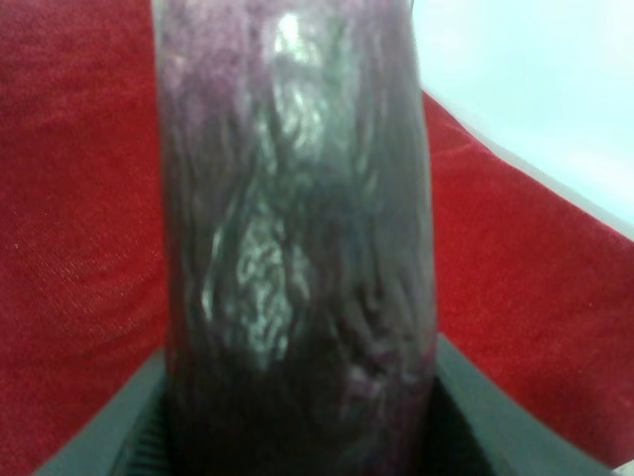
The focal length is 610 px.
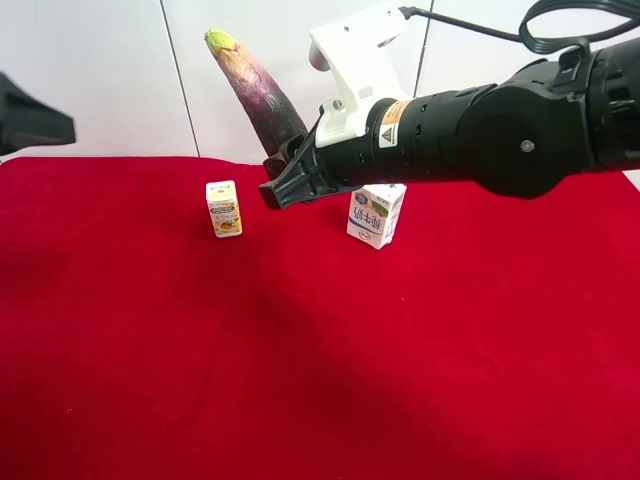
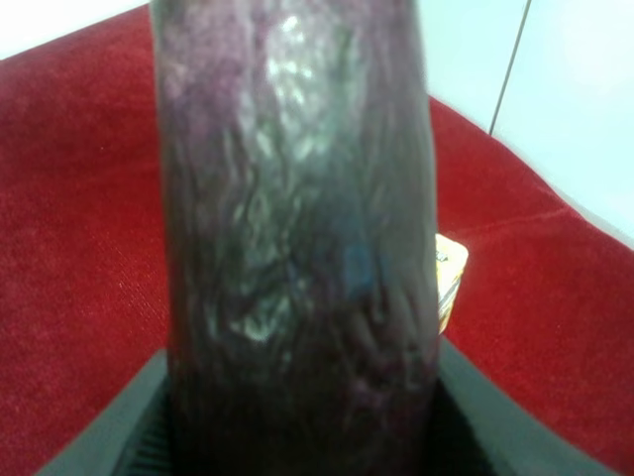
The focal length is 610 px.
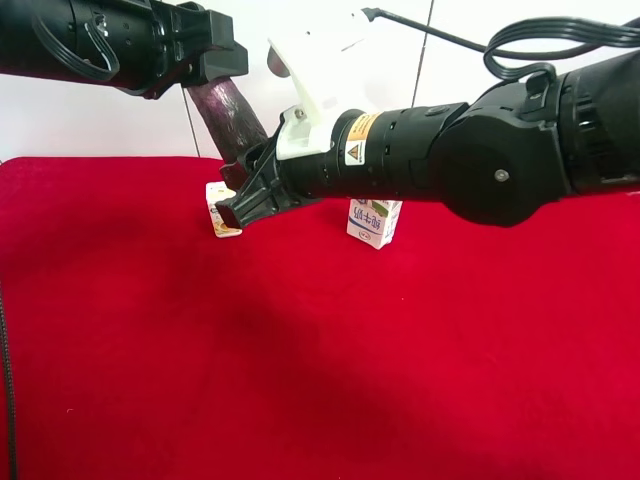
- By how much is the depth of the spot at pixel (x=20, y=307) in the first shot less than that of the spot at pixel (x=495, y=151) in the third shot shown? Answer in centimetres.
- 14 cm
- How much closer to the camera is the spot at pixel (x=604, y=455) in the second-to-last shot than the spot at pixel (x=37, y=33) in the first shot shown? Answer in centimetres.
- 19 cm
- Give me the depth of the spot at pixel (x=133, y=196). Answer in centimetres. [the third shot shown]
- 48 cm
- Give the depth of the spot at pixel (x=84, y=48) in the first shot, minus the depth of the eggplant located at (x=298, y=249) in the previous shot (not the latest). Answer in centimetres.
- 44 cm
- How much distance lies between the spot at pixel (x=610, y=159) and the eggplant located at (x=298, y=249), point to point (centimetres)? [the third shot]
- 43 cm
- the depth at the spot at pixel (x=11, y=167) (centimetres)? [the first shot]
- 45 cm
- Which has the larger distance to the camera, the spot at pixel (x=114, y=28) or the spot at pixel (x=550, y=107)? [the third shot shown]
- the spot at pixel (x=114, y=28)
